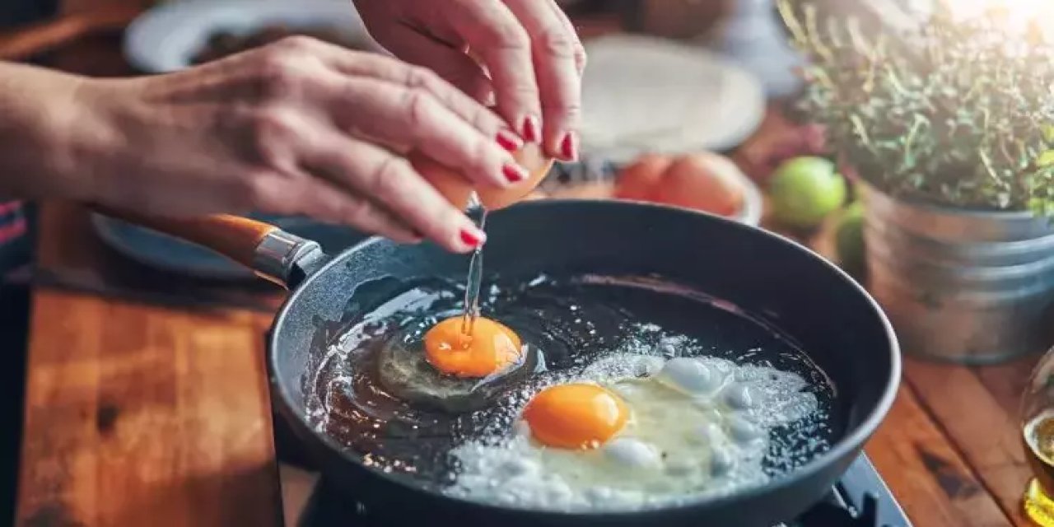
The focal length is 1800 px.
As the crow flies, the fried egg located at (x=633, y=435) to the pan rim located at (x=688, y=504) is ten centimetres.
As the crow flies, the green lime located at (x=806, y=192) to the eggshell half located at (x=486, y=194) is thirty-seven centimetres.
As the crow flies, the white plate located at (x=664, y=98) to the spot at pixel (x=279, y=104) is sixty-four centimetres.
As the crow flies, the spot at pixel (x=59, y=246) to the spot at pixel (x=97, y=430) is twenty centimetres.
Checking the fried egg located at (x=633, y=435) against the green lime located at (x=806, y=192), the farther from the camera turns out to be the green lime.
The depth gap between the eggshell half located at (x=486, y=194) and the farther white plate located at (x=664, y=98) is fifty-three centimetres.
